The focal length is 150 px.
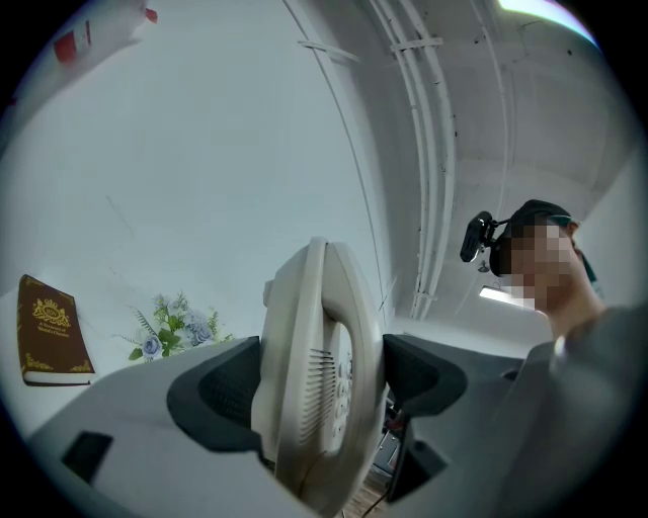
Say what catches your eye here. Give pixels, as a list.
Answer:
- brown book (51, 329)

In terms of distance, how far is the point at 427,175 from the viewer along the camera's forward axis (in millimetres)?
1160

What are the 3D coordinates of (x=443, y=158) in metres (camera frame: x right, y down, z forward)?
(1.223, -1.034, 1.134)

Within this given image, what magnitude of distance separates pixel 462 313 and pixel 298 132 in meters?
3.736

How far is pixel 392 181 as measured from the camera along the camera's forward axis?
1.504 metres

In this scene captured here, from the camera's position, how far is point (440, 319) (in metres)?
2.477

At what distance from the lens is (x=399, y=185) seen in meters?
1.701

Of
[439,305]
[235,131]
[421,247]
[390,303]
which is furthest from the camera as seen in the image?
[439,305]

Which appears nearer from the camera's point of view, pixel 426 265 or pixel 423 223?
pixel 423 223

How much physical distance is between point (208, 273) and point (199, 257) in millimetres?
53

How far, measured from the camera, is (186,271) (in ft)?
1.065

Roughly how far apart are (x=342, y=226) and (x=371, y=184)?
0.524m

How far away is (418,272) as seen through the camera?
193.5cm

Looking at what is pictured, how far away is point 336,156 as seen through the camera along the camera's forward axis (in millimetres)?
759

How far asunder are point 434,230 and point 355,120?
1.359 meters

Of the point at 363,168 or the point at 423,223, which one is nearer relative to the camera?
the point at 363,168

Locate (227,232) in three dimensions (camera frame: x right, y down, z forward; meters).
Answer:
(-0.301, -0.089, 0.432)

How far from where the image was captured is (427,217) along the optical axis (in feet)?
4.560
